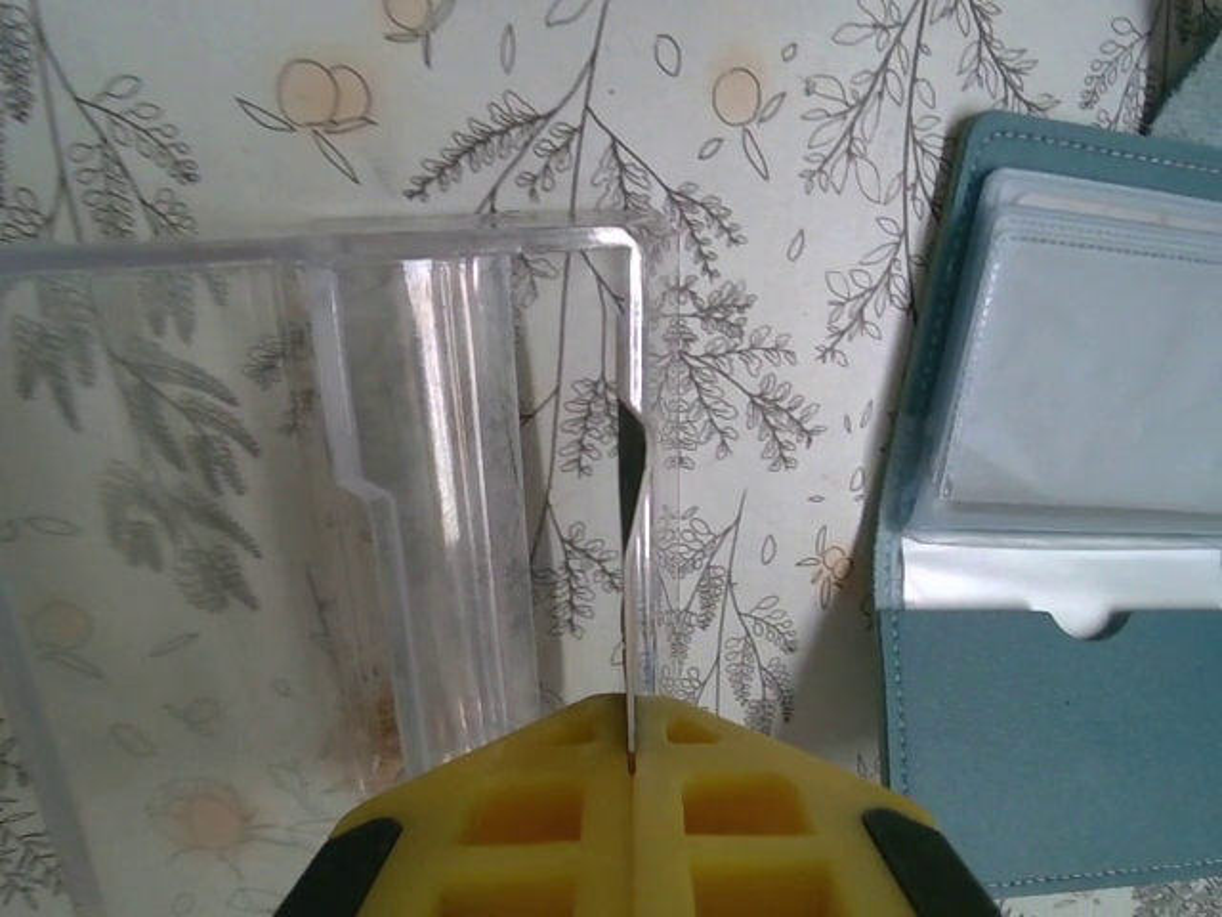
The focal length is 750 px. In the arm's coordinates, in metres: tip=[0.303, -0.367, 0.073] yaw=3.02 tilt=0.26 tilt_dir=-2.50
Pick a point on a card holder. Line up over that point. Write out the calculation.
Card holder: at (1070, 744)
Spot straight below the gripper: (575, 559)
Gap right in the picture ≈ 0.102 m
Gap up in the picture ≈ -0.045 m
Picture right, in the arm's axes = (cos(yaw), sin(yaw)) = (cos(3.02), sin(3.02)) = (-0.993, 0.121)
Picture up, in the arm's axes = (-sin(yaw), cos(yaw)) = (-0.121, -0.993)
Move = gap right * picture right + gap up * picture up = 0.102 * (-0.993, 0.121) + (-0.045) * (-0.121, -0.993) = (-0.096, 0.057) m
Goal = tip + move = (0.303, -0.367) + (-0.096, 0.057) = (0.207, -0.310) m
Distance to move = sqrt((-0.096)^2 + 0.057^2) = 0.112 m
Lined up already (within 0.02 m)? 0.112 >= 0.02, so no
